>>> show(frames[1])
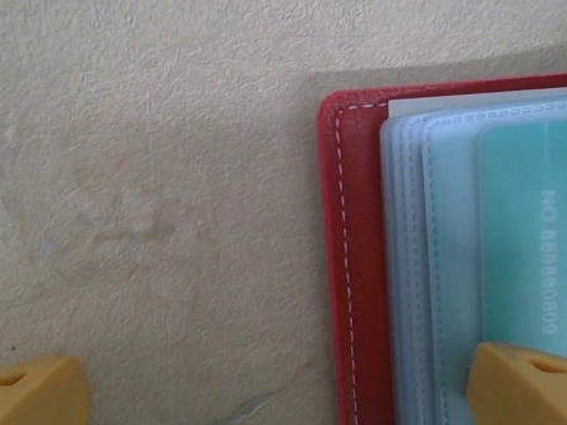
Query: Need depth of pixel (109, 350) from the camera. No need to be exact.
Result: 0.10m.
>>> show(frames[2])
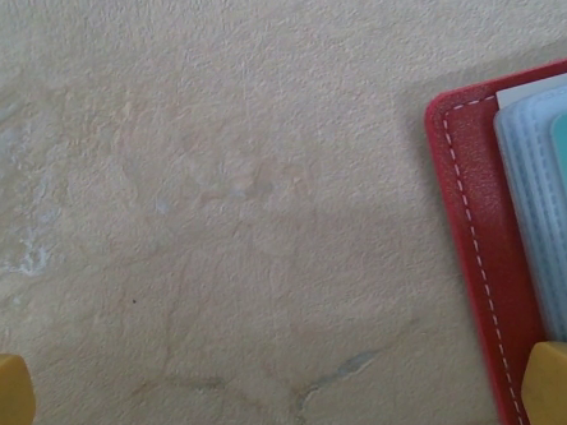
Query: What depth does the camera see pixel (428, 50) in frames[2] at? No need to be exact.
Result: 0.10m.
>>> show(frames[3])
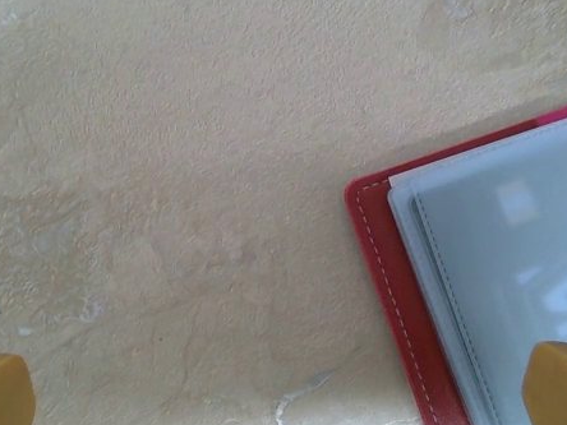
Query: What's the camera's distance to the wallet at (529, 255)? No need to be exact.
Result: 0.13m.
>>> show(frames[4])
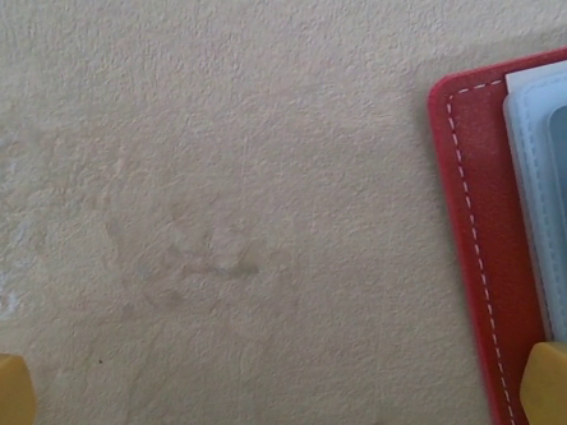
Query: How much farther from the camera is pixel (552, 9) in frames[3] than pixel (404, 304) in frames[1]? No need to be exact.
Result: 0.05m.
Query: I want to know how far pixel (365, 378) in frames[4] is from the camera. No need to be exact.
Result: 0.10m.
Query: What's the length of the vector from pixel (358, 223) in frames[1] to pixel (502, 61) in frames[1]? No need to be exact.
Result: 0.05m.
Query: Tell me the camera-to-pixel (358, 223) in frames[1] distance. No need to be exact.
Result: 0.10m.
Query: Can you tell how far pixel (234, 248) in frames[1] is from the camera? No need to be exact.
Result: 0.10m.
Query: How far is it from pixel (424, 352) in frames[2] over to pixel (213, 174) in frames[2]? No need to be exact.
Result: 0.06m.
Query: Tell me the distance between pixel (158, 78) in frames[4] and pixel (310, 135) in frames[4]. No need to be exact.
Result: 0.03m.
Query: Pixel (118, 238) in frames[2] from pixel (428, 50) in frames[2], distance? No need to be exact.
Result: 0.07m.
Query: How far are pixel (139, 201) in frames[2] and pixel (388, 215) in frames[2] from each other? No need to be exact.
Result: 0.05m.
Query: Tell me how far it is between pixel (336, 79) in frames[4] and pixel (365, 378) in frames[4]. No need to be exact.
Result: 0.06m.
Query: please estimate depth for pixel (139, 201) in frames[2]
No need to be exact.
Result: 0.10m.
